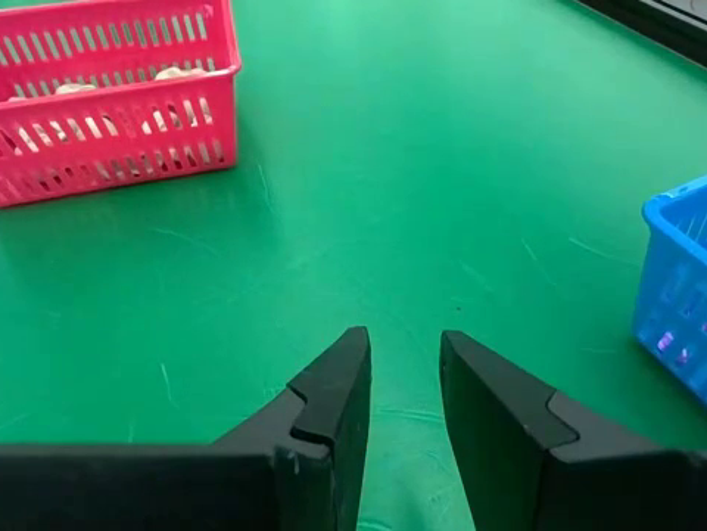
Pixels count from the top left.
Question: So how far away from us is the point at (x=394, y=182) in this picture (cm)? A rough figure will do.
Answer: Approximately 27 centimetres.

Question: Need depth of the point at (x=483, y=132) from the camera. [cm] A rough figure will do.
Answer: Close to 31 centimetres.

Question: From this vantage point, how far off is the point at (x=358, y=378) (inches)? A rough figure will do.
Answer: It's 3 inches away.

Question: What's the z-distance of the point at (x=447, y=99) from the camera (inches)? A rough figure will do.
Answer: It's roughly 13 inches from the lens.

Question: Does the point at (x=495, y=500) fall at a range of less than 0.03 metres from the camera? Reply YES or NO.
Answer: NO

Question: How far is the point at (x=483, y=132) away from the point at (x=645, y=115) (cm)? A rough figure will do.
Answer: About 11 centimetres, straight-line.

